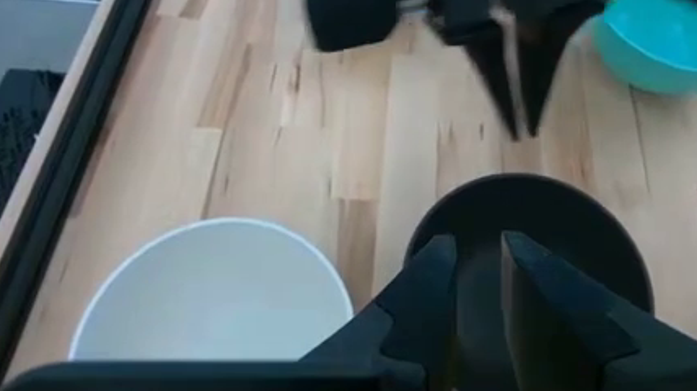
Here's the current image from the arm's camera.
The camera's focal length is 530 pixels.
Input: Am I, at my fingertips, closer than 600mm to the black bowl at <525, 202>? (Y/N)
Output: Y
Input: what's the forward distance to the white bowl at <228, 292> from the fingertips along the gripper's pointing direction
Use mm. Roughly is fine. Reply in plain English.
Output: For the fingertips to be even with the white bowl at <228, 292>, the arm must advance 201mm.
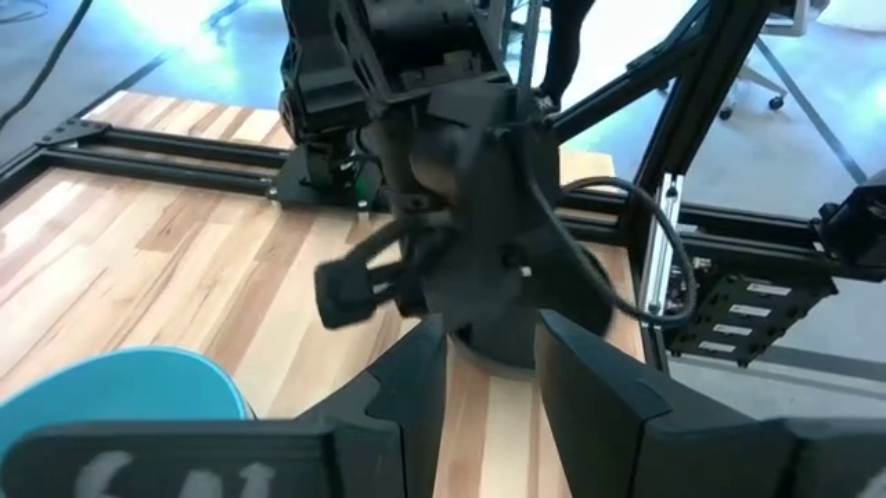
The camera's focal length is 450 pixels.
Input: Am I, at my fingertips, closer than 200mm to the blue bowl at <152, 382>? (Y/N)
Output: N
